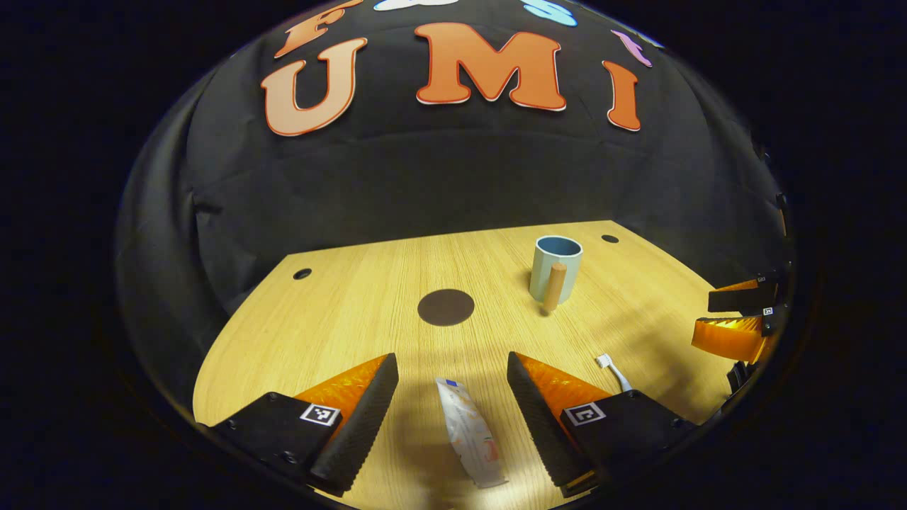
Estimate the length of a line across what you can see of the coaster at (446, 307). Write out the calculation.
Real span ≈ 8.2 cm
Edges: (417, 307), (474, 307)
Span in the image = 474 - 417 = 57 px
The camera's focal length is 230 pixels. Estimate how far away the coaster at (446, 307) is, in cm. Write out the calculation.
Distance from the camera = focal length × real span / span in the image = 230 × 8.2 / 57 = 33.1 cm
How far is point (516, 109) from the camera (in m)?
0.375
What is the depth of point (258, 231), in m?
0.468
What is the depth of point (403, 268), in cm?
41.5
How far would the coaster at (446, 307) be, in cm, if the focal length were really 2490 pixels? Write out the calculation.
Distance from the camera = focal length × real span / span in the image = 2490 × 8.2 / 57 = 358.2 cm
